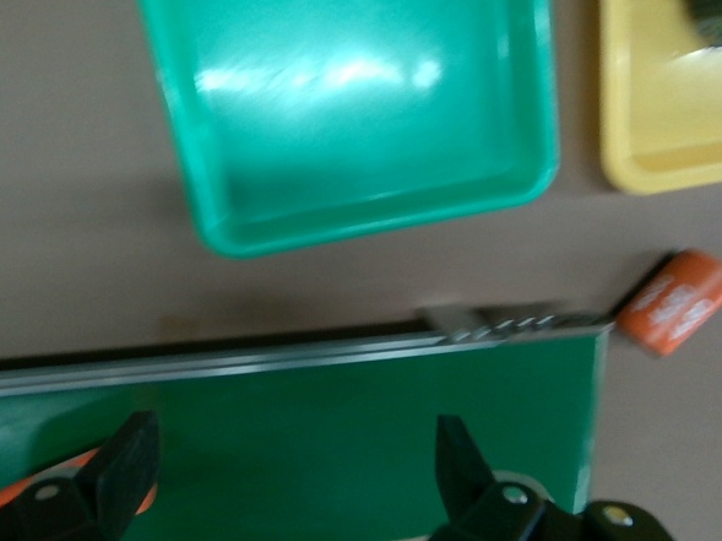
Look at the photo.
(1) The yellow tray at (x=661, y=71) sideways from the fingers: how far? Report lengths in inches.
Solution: 9.9 inches right.
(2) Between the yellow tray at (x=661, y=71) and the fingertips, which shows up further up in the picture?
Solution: The yellow tray at (x=661, y=71) is further up in the picture.
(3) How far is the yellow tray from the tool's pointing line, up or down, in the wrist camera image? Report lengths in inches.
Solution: 6.7 inches up in the wrist view.
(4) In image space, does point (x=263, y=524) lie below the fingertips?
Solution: Yes.
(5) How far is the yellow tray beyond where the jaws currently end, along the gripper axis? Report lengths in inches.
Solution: About 7.7 inches, forward only.
